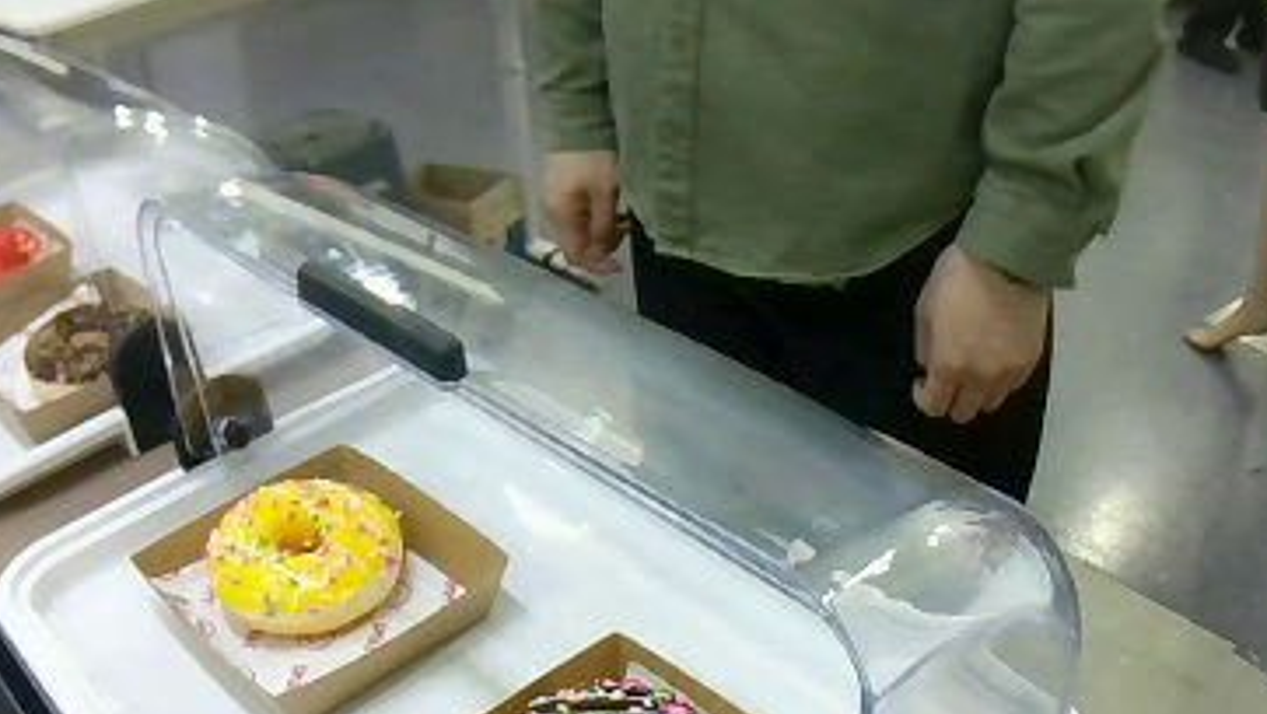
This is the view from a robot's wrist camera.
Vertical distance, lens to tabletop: 39.9 cm
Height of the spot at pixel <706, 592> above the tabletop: 0.0 cm
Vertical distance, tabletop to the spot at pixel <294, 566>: 3.4 cm
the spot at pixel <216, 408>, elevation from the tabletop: 5.4 cm
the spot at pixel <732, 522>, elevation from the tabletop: 17.9 cm
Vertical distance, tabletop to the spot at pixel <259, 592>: 3.3 cm
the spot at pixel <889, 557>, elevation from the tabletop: 16.6 cm
